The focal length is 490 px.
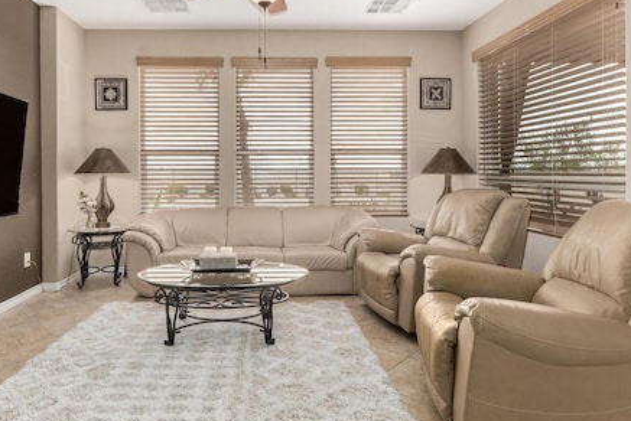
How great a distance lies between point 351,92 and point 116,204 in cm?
291

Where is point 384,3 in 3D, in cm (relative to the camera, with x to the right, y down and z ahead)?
(65, -196, 456)

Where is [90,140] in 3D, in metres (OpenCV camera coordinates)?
(-2.52, -0.78, 5.20)

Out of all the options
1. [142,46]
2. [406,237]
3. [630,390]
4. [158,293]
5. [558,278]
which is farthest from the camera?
[142,46]

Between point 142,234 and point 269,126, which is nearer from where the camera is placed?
point 142,234

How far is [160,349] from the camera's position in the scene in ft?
10.00

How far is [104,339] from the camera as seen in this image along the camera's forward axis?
3202 mm

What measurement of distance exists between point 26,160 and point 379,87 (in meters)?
3.71

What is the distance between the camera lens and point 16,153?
3720 millimetres

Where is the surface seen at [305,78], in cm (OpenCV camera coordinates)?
(-12, -149, 540)

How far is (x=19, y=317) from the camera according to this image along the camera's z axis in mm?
3706

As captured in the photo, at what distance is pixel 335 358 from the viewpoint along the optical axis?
9.79 ft

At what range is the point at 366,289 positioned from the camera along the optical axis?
3953 mm

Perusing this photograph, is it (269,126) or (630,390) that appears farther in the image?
(269,126)

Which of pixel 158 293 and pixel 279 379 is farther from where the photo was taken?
pixel 158 293

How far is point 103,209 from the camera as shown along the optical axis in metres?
4.76

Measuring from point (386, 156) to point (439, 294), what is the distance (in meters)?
3.12

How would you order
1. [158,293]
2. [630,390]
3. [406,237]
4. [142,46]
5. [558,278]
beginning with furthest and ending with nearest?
[142,46] > [406,237] > [158,293] > [558,278] > [630,390]

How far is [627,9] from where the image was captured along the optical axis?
3152 millimetres

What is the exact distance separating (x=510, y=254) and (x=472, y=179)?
2200mm

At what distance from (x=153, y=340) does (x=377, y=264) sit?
1695 mm

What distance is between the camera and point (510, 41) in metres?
4.48

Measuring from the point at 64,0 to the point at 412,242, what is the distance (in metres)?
3.83
